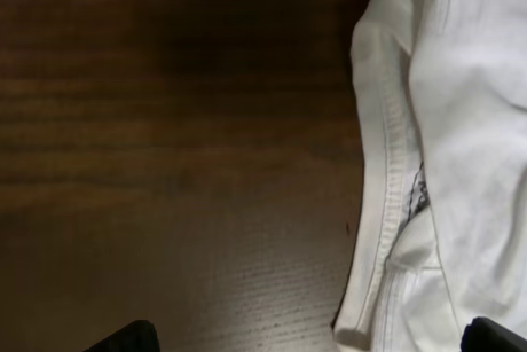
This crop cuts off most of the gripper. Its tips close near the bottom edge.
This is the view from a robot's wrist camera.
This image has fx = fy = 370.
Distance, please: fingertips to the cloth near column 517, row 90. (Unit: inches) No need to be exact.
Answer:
Around 7 in
